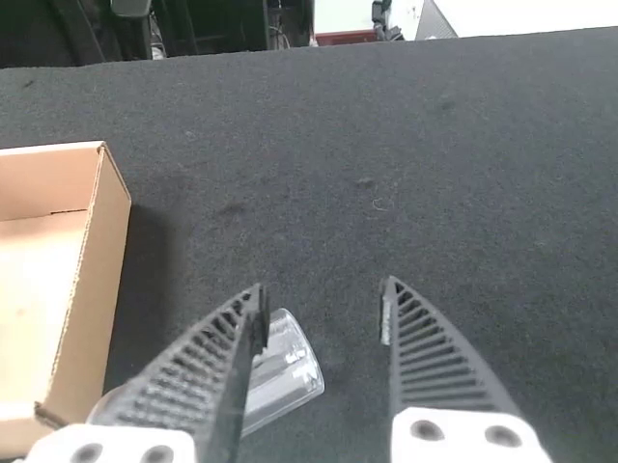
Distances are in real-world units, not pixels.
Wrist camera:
> Find the distance between the spot at pixel x=543, y=240 and the spot at pixel x=416, y=114.
Approx. 0.142 m.
> Which object has the greater depth, the spot at pixel x=514, y=283 or the spot at pixel x=313, y=106?
The spot at pixel x=313, y=106.
> When you look at this picture and think about how far things are from the camera, which would you say is nearer, the spot at pixel x=543, y=240 or the spot at pixel x=382, y=16?
The spot at pixel x=543, y=240.
> What's the depth of the spot at pixel x=210, y=83 in this frame?
Approx. 0.400 m.
> Range to the spot at pixel x=416, y=114?
Approx. 0.360 m.
